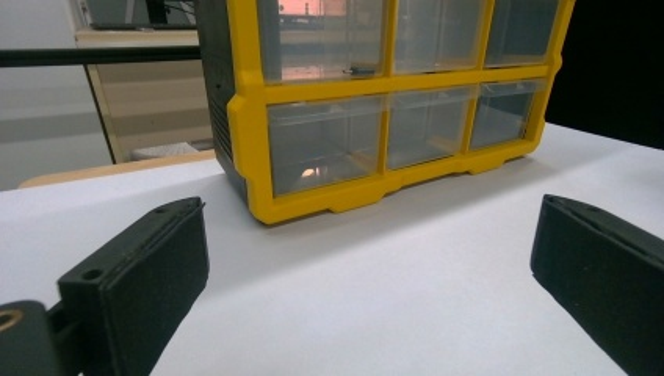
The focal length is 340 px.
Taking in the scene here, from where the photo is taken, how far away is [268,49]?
0.242m

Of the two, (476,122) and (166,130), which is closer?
(476,122)

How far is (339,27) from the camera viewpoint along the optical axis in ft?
0.866

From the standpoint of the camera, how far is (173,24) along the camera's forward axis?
152.5cm

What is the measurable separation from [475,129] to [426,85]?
0.110m

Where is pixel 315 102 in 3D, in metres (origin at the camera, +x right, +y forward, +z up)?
(-0.012, 0.270, 0.067)

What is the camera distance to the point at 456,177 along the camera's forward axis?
0.397 meters

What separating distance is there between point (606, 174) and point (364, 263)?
35.8 cm

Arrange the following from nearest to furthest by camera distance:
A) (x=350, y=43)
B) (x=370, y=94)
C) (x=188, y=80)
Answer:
1. (x=350, y=43)
2. (x=370, y=94)
3. (x=188, y=80)

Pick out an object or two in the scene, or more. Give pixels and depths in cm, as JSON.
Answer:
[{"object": "cabinet", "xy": [392, 102], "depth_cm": 30.7}]

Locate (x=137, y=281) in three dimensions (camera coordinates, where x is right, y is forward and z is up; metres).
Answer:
(-0.036, 0.063, -0.018)

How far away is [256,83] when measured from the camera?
235 millimetres

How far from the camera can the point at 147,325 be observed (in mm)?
67

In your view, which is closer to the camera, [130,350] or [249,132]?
[130,350]

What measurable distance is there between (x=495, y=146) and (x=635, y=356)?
0.396m

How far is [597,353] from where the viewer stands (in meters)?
0.186

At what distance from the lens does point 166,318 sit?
7.3 cm

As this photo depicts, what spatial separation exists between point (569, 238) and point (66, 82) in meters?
1.435
